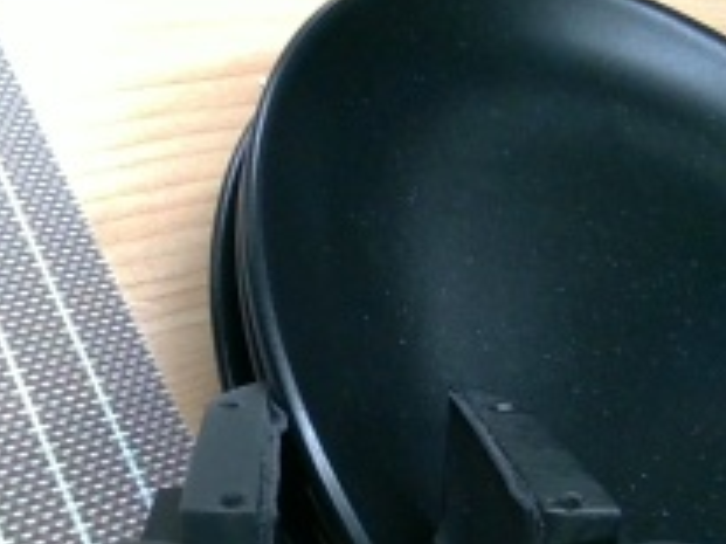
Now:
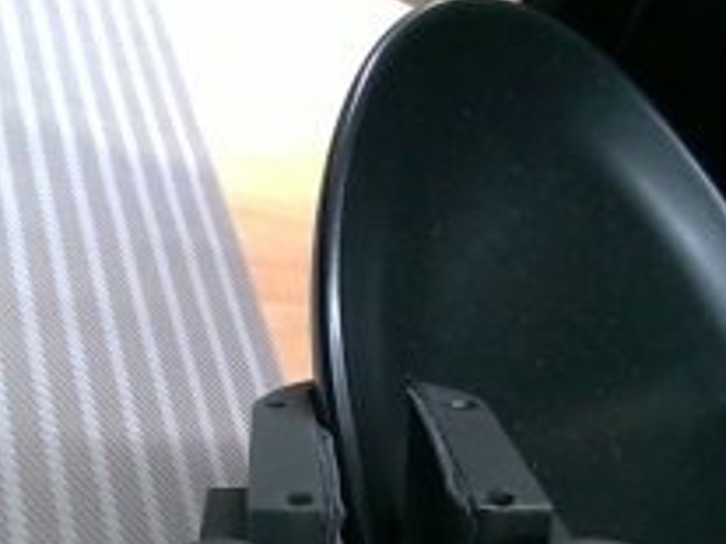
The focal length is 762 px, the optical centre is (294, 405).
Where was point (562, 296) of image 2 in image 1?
moved
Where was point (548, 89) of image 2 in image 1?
moved
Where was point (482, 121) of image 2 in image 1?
moved
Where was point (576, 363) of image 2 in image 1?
moved
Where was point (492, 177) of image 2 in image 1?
moved
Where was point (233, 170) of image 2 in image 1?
out of view
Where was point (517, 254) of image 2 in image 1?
moved
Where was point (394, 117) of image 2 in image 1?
moved
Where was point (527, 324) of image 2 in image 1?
moved
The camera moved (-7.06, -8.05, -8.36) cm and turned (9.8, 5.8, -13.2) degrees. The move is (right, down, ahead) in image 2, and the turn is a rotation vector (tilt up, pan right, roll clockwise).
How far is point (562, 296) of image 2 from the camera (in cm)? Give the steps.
Same point in image 1: it moved, so can't triangulate
Depth by eye ≈ 19.7 cm
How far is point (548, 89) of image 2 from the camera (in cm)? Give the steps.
Same point in image 1: it moved, so can't triangulate
Depth by eye ≈ 20.2 cm
